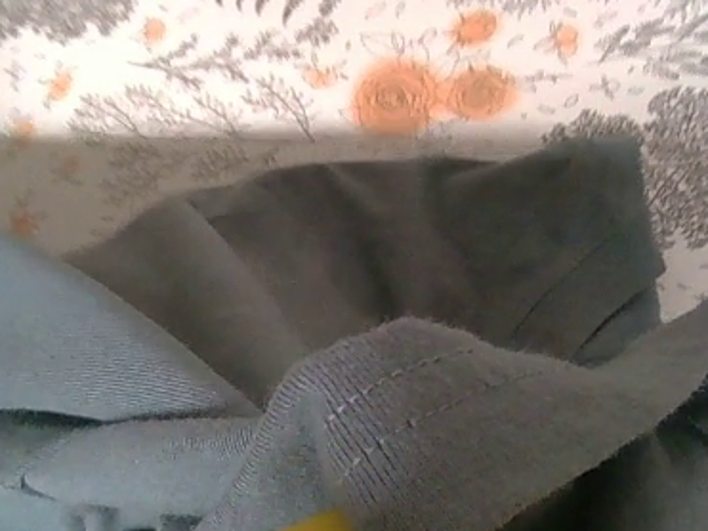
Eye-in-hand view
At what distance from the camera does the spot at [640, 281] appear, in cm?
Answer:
30.4 cm.
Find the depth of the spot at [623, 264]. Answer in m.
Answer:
0.307 m.
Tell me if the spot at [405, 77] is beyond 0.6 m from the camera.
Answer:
Nope.
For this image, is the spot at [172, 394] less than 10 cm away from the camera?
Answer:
Nope.
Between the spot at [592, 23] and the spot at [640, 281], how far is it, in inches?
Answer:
5.5 in.
